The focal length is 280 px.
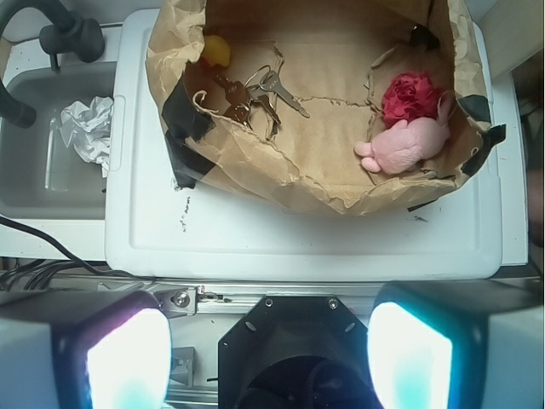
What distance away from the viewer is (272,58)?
0.294m

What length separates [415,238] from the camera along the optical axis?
278 mm

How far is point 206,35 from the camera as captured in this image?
27.3 centimetres

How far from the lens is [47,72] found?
31.3cm

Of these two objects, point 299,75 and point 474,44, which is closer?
point 474,44

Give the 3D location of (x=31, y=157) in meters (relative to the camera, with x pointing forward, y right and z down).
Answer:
(0.319, -0.273, -0.062)

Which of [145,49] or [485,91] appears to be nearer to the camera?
[485,91]

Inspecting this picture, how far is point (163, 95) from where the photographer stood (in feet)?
0.584

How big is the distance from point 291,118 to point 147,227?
0.186 meters

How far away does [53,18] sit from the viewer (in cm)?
26.0

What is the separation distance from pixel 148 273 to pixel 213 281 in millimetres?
66

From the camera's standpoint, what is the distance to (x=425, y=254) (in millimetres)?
277

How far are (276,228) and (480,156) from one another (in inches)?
6.94

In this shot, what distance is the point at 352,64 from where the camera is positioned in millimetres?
294

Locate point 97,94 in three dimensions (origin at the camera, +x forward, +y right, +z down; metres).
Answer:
(0.323, -0.193, -0.136)

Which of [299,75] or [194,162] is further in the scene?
[299,75]

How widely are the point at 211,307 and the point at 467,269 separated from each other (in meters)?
0.263
